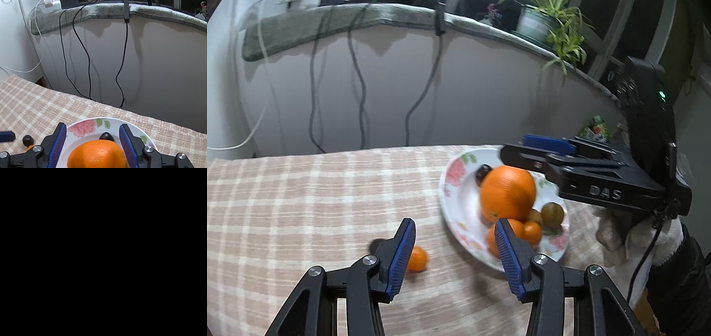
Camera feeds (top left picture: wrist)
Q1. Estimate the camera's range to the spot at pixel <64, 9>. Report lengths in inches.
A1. Approx. 12.9 in

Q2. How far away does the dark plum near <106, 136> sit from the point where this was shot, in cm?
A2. Approx. 16.5 cm

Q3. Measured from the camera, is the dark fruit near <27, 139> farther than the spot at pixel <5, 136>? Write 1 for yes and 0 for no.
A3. 1

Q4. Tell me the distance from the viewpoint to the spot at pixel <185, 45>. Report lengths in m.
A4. Approx. 0.250 m

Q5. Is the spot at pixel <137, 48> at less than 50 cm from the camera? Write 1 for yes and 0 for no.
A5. 1

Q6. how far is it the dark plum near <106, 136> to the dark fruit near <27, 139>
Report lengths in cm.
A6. Approx. 15.2 cm

